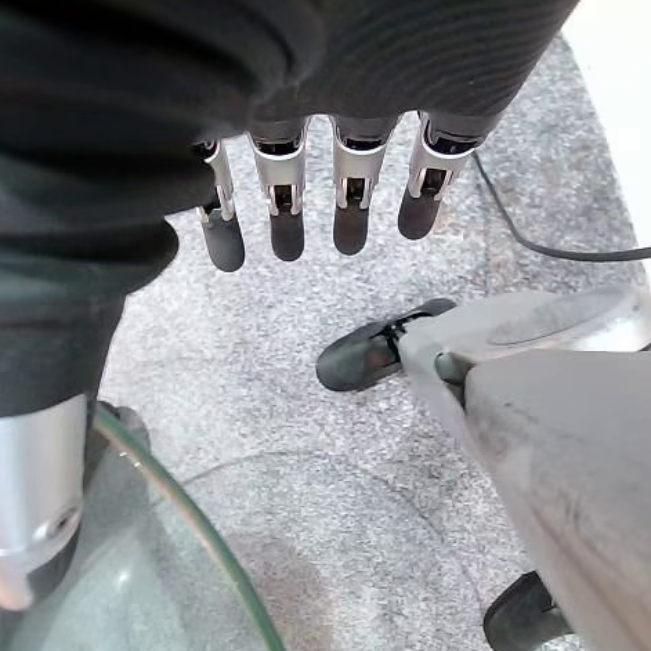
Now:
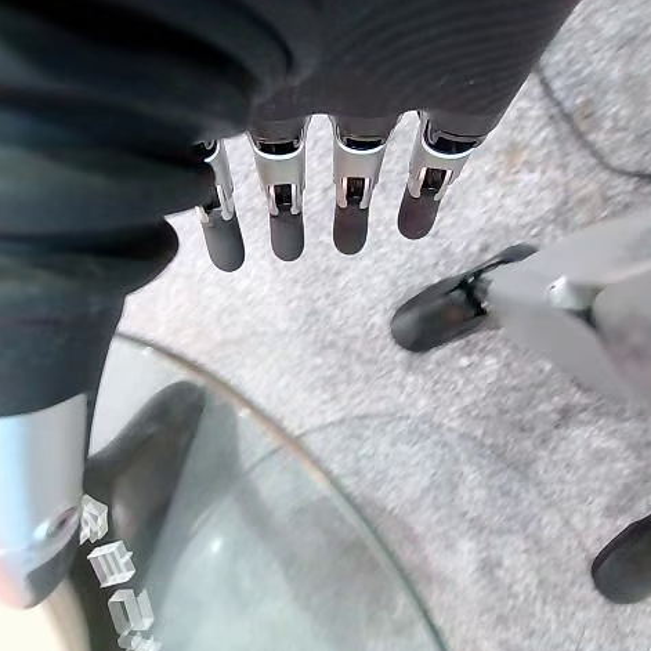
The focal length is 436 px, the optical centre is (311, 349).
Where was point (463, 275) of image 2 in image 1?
[387, 322]
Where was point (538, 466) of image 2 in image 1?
[442, 513]
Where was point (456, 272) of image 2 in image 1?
[383, 318]
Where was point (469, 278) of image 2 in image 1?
[392, 325]
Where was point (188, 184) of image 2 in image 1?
on the gripper
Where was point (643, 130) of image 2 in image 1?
[554, 209]
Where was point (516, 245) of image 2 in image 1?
[438, 298]
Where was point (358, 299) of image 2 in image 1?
[289, 333]
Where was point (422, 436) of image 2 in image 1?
[336, 476]
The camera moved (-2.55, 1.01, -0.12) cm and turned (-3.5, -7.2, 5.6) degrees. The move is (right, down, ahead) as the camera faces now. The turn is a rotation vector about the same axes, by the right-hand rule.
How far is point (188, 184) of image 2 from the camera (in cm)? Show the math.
Same point in image 1: it moves with the camera, so can't triangulate
Depth by eye ≈ 6.1 cm
